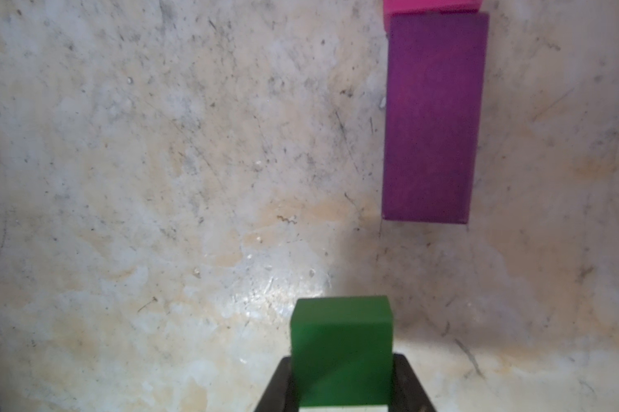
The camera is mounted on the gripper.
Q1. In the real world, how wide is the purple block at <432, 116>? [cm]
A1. 2.9 cm

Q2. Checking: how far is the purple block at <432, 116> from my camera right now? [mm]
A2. 89 mm

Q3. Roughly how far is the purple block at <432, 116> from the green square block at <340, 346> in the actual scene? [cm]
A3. 7.3 cm

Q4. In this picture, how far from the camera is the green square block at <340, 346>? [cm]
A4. 8.4 cm

